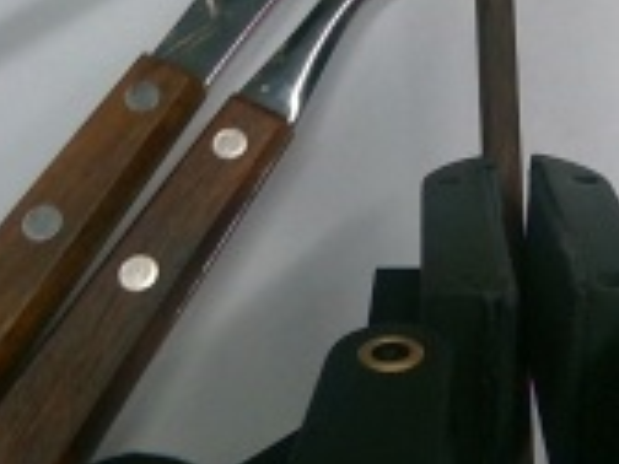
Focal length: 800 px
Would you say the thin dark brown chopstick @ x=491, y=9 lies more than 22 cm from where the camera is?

no

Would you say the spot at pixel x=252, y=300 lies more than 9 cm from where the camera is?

yes

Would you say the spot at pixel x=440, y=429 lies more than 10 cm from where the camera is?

no

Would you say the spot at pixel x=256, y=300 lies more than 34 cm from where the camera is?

no

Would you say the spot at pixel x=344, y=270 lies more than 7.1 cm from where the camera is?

yes

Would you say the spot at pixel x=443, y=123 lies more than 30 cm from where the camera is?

no

